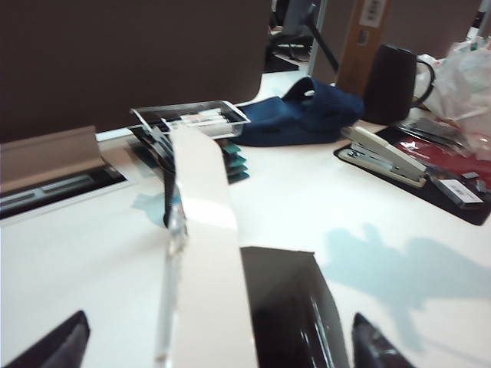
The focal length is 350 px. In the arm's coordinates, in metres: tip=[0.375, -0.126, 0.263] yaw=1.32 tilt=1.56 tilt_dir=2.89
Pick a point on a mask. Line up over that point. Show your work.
Mask: at (288, 314)
Where the gripper would land: (217, 324)
Gap right in the picture ≈ 0.033 m
Gap up in the picture ≈ 0.073 m
Picture right, in the arm's axes = (cos(yaw), sin(yaw)) = (cos(1.32), sin(1.32)) = (0.248, 0.969)
Picture up, in the arm's axes = (-sin(yaw), cos(yaw)) = (-0.969, 0.248)
Move = gap right · picture right + gap up · picture up = 0.033 · (0.248, 0.969) + 0.073 · (-0.969, 0.248) = (-0.063, 0.050) m
Target = tip + move = (0.375, -0.126) + (-0.063, 0.050) = (0.312, -0.076) m
Length of the move = √((-0.063)² + 0.050²) = 0.080 m
Already lined up (within 0.02 m)? 0.080 ≥ 0.02, so no
